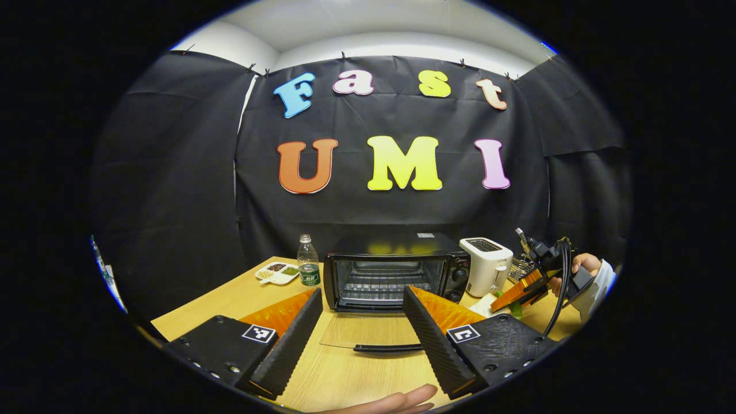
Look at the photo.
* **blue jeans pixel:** blue jeans not found
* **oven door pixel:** (x=368, y=333)
